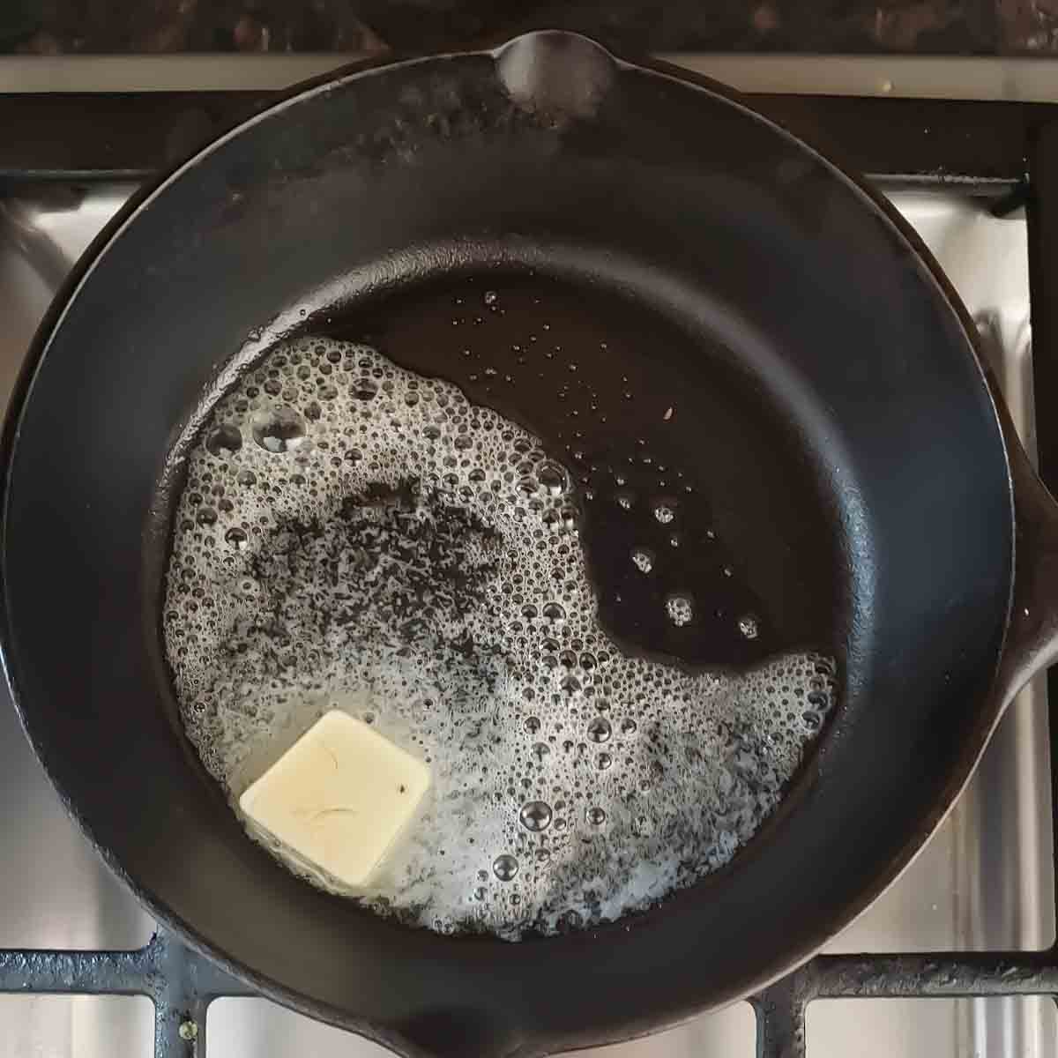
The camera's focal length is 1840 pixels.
What gripper opening do I need for the pat of butter, in millimeters? Roughly is fine. Return JSON.
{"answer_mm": 42}

